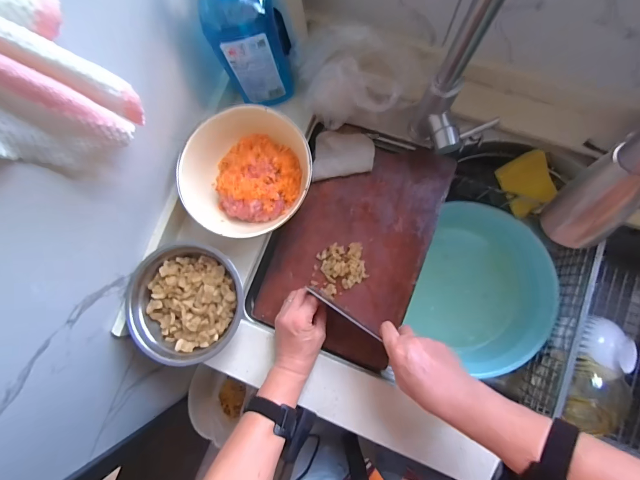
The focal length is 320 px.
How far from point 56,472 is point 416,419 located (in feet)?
1.84

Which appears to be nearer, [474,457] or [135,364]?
[474,457]

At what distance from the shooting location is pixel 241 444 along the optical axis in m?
0.37

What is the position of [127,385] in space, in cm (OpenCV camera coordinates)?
(-35.6, 26.8, 58.3)

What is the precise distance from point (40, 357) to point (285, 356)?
30.1 cm

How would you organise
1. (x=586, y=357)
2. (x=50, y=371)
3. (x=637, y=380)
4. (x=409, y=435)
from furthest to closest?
(x=637, y=380) → (x=586, y=357) → (x=409, y=435) → (x=50, y=371)

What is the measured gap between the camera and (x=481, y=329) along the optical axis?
63.7cm

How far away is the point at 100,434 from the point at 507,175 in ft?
2.76

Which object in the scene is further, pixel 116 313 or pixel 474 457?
pixel 116 313

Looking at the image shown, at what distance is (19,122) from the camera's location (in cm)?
26.7

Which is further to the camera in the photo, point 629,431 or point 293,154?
point 629,431

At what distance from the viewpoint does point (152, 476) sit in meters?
1.42

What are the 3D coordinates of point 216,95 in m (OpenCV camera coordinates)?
(-0.177, -0.246, 0.539)

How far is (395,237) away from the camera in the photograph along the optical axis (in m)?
0.53

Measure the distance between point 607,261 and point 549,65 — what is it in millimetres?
419

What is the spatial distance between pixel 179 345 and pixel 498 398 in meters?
0.43

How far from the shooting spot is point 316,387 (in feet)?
1.59

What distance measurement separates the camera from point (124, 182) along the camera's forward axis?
0.44 metres

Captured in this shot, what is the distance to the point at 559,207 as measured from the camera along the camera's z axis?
277 millimetres

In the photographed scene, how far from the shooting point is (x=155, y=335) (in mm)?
501

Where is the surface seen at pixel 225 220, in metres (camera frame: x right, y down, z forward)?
(-0.154, -0.031, 0.512)

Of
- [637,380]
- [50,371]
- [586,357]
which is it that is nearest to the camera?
[50,371]

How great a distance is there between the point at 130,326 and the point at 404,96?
0.57 metres
